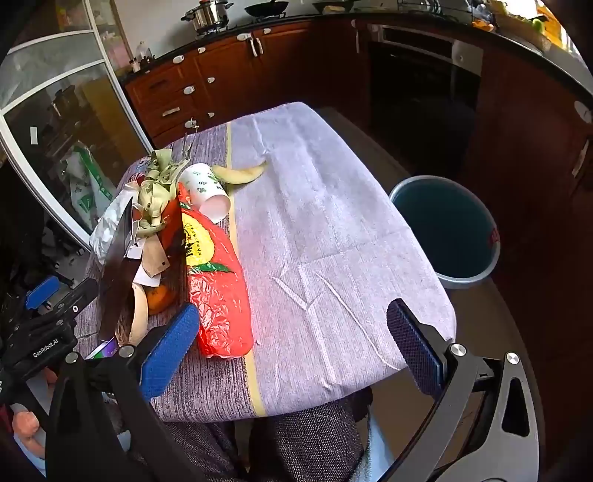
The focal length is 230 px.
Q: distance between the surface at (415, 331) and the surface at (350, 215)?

~23.3 cm

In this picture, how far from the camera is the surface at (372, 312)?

It's 22.0 cm away.

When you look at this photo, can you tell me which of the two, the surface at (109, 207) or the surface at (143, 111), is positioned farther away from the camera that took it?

The surface at (143, 111) is more distant.

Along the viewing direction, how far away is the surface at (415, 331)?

It's about 7.9 cm away.

